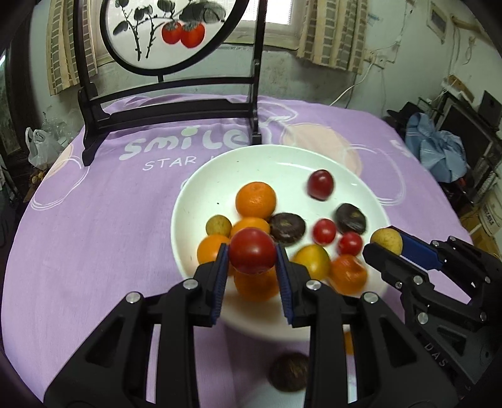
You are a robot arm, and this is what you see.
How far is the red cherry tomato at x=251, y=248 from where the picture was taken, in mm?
106
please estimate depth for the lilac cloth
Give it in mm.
178
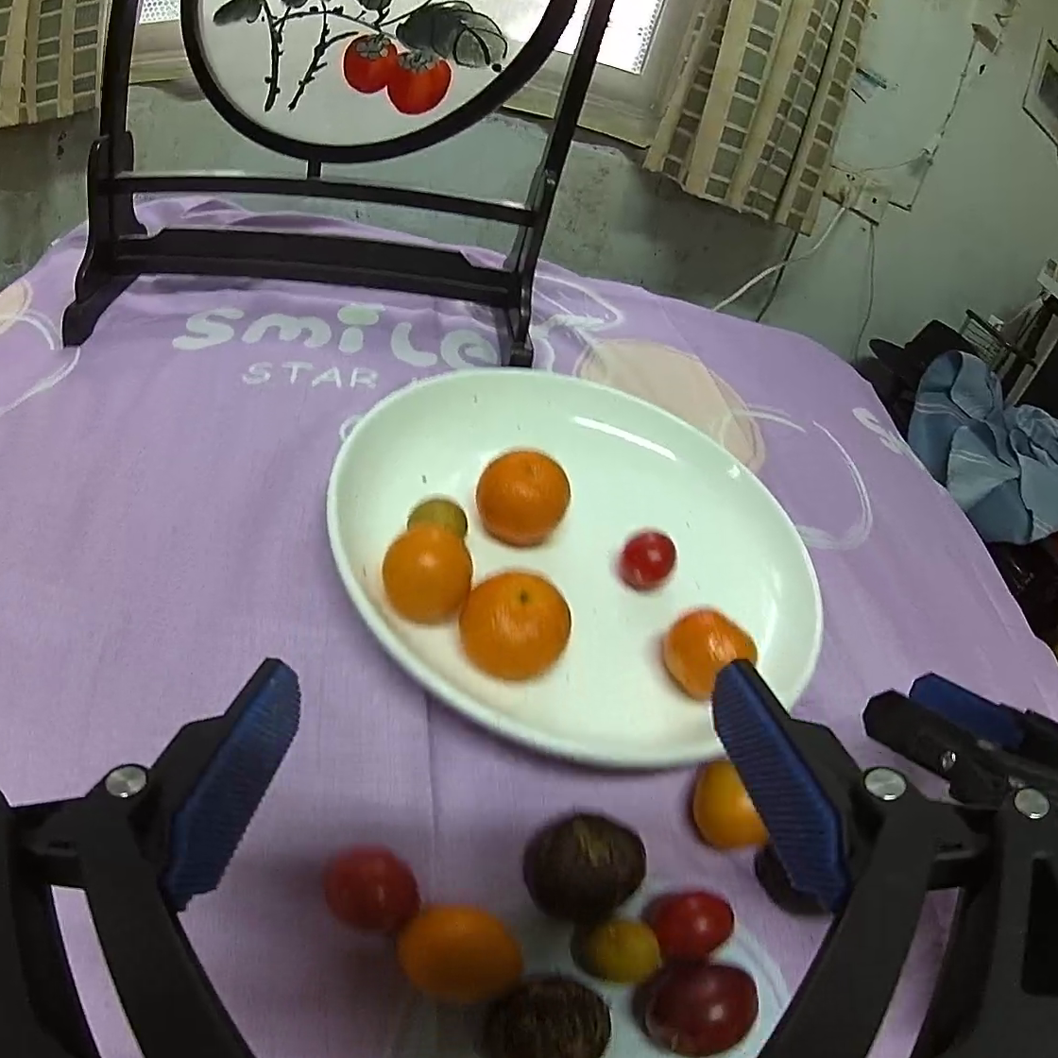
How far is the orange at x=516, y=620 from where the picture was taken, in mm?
215
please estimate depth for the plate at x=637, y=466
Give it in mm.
357
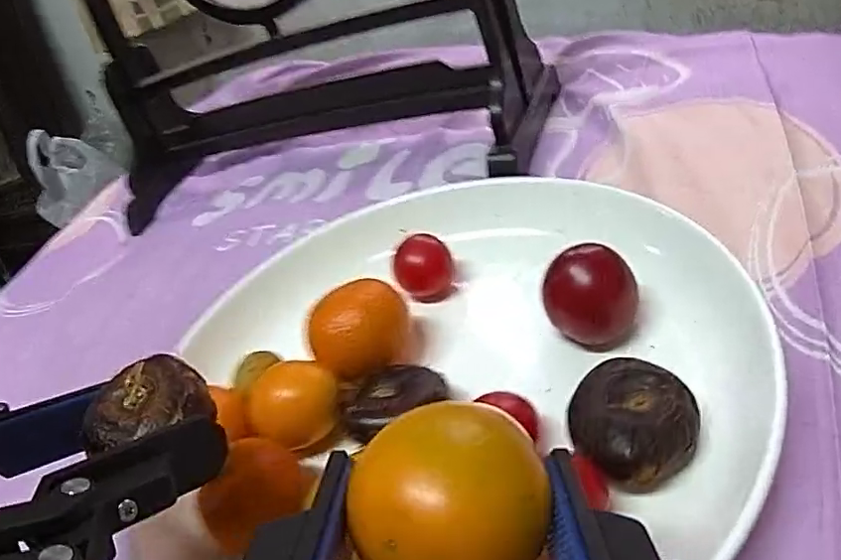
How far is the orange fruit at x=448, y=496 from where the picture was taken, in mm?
97
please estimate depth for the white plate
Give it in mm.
217
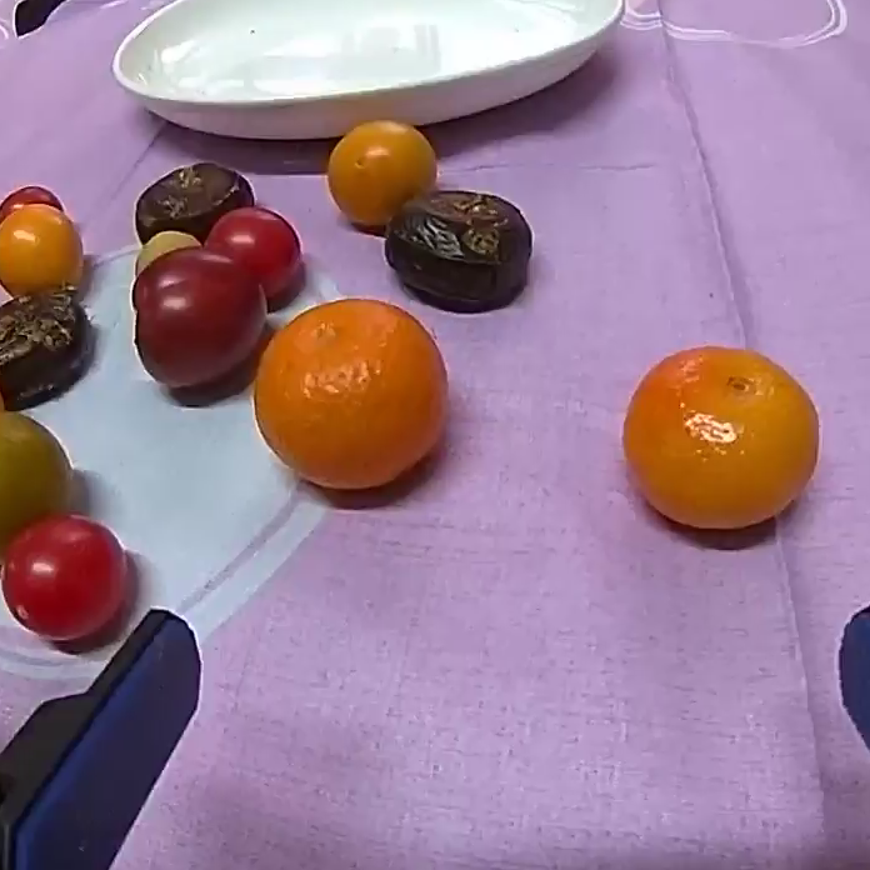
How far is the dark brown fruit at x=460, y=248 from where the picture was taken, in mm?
213
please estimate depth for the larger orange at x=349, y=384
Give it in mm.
162
